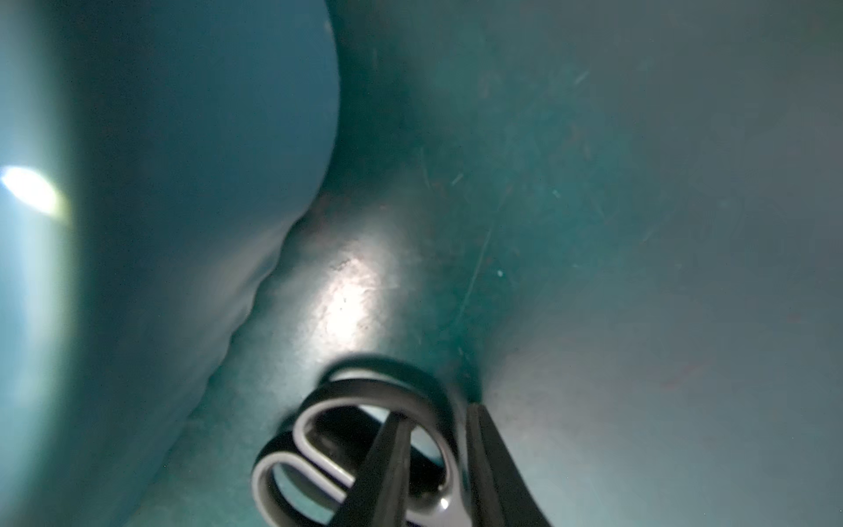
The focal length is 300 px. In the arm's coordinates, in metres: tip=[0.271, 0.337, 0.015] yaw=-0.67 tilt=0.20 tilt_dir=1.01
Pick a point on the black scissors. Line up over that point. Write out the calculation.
Black scissors: at (365, 391)
Where the gripper would land: (424, 429)
Error right in the image ≈ -0.018 m
Error up in the image ≈ 0.015 m
Image right, in the arm's axes = (cos(yaw), sin(yaw)) = (cos(-0.67), sin(-0.67)) = (0.784, -0.621)
Image up, in the arm's axes = (-sin(yaw), cos(yaw)) = (0.621, 0.784)
Move = error right × image right + error up × image up = -0.018 × (0.784, -0.621) + 0.015 × (0.621, 0.784) = (-0.005, 0.023) m
Target = tip + move = (0.271, 0.337) + (-0.005, 0.023) = (0.266, 0.360) m
Length of the move = √((-0.005)² + 0.023²) = 0.024 m
Lined up already (within 0.02 m)? 0.024 ≥ 0.02, so no
